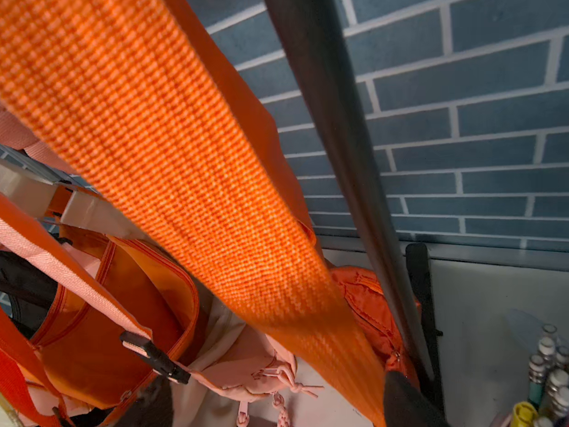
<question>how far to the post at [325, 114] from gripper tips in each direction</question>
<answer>0.015 metres right, 0.071 metres up and 0.029 metres forward from the fingertips.</answer>
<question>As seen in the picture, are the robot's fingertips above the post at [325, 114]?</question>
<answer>No.</answer>
